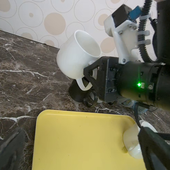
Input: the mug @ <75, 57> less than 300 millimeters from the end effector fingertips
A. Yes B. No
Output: A
